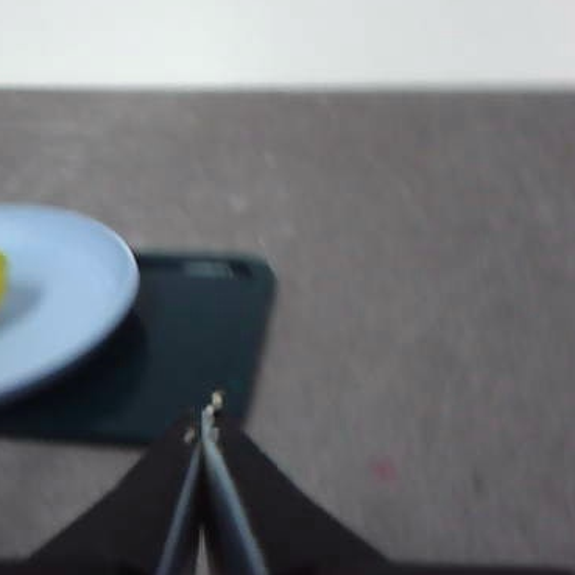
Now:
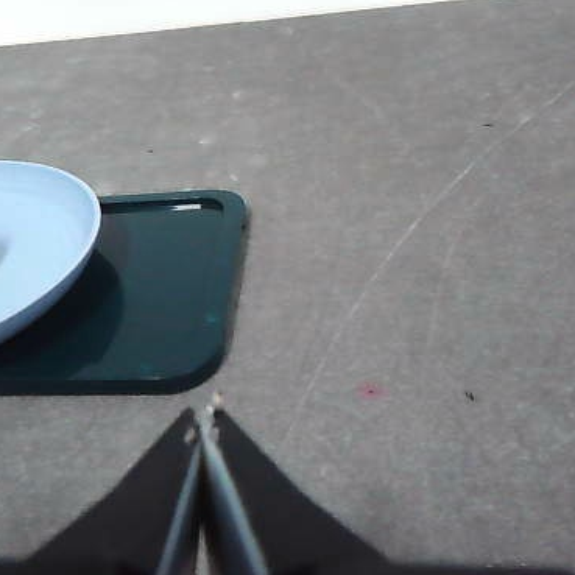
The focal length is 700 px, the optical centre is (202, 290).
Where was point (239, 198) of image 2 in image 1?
[267, 266]
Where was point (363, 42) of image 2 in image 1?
[394, 120]
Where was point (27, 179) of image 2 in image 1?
[66, 230]
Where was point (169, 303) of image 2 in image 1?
[193, 364]
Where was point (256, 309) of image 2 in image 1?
[276, 378]
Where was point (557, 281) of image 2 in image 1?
[567, 379]
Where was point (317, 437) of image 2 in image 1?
hidden
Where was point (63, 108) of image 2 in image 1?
[101, 158]
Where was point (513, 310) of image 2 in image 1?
[524, 405]
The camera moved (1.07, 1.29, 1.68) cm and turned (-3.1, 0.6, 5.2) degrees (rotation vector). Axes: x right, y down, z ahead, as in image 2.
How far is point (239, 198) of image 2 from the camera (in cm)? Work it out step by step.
Match in image 1: (267, 266)
Lens distortion: small
With the camera's turn undone = (267, 266) rotated by (3.1, -0.6, -5.2) degrees = (256, 223)
Shift in y = 223 - 198 = 25 px
Pixels from centre = 223 - 290 = -67 px
Depth = (focal length * move down - pixels from centre * move ahead) / shift = (700 * 1.29 - (-67) * 1.68) / 25 = (903 - (-112.56)) / 25 = 1015.56 / 25 = 40.6 cm
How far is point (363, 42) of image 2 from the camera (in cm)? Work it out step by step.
Match in image 1: (394, 120)
Lens distortion: small
With the camera's turn undone = (394, 120) rotated by (3.1, -0.6, -5.2) degrees = (371, 63)
Shift in y = 63 - 42 = 21 px
Pixels from centre = 63 - 290 = -227 px
Depth = (focal length * move down - pixels from centre * move ahead) / shift = (700 * 1.29 - (-227) * 1.68) / 21 = (903 - (-381.36)) / 21 = 1284.36 / 21 = 61.2 cm
